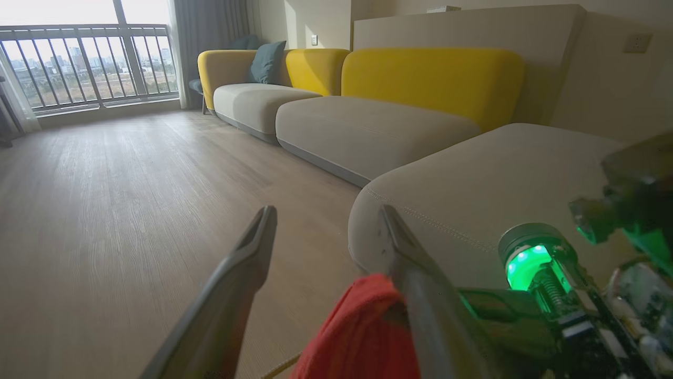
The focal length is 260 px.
1. Could you work out the distance between the surface at column 540, row 18 and the yellow-backed sofa at column 431, row 79?
About 56 cm.
2. Could you work out the distance between the surface at column 207, row 45 and the surface at column 594, row 92?
About 357 cm.
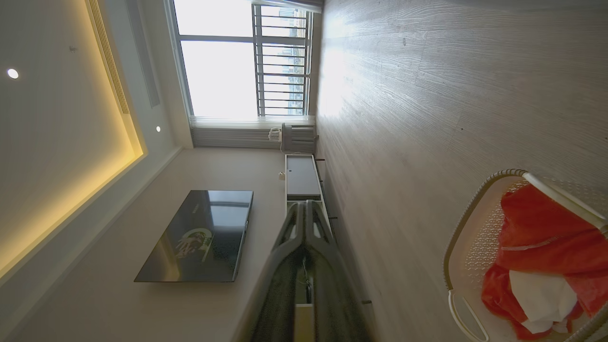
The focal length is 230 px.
3. Could you work out the distance between the surface at column 325, row 30 and the television at column 199, row 237?
About 269 cm.
4. Could you work out the distance between the surface at column 232, row 232 and the surface at column 149, row 208?
About 122 cm.
